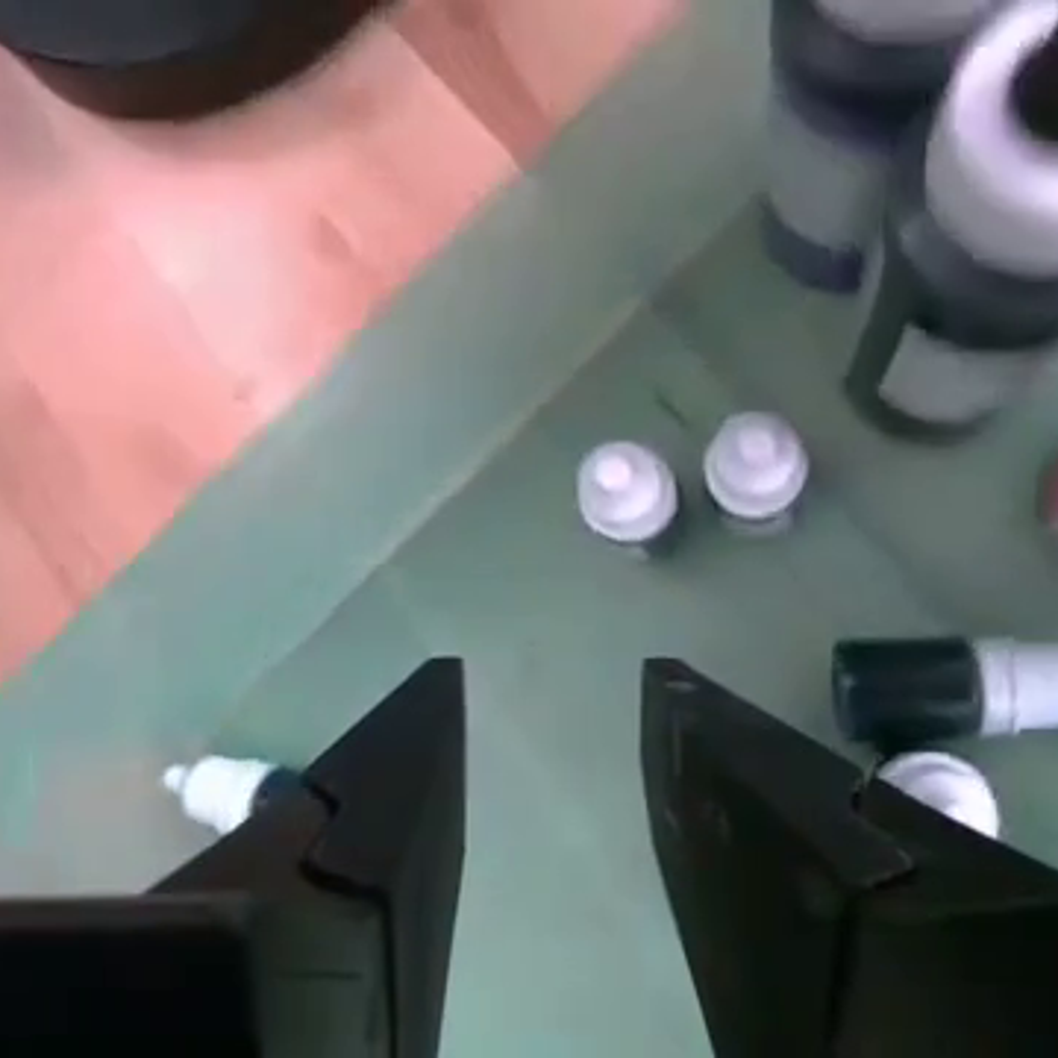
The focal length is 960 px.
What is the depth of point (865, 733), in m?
0.175
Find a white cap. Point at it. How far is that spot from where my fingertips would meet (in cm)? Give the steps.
Where the fingertips would meet: pixel (565, 693), depth ≈ 10.9 cm
White cap: pixel (1047, 686), depth ≈ 16.7 cm
Forward = object depth - fingertip depth = 16.7 - 10.9 = 5.8 cm
Right of the fingertips ≈ 9.1 cm
Down from the fingertips ≈ 0.9 cm
Straight-line distance = √(forward² + right² + down²) = √(5.8² + 9.1² + 0.9²) = 10.8 cm
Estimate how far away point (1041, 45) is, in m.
0.100
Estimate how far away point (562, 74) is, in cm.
22.8
